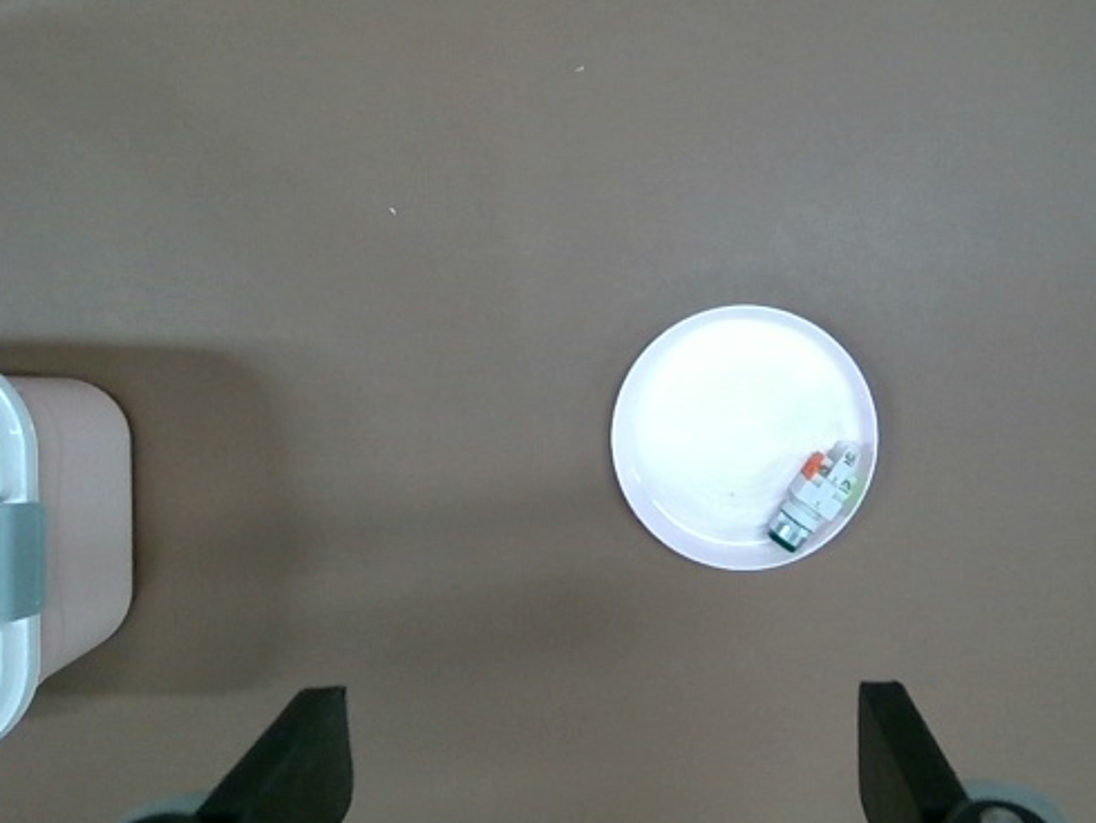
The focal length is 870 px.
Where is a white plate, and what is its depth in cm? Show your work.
Pixel: (728, 403)
Endpoints: (611, 438), (875, 438)
Size in the image = 875 - 611 = 264 px
Actual size ~ 18.4 cm
Depth = focal length * actual size / size in the image = 870 * 18.4 / 264 = 60.6 cm
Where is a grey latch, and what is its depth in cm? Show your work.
Pixel: (7, 566)
Endpoints: (6, 504), (6, 620)
Size in the image = 620 - 504 = 116 px
Actual size ~ 6.4 cm
Depth = focal length * actual size / size in the image = 870 * 6.4 / 116 = 48.0 cm
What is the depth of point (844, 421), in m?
0.614
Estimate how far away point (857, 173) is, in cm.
61.1
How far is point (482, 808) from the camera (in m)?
0.633
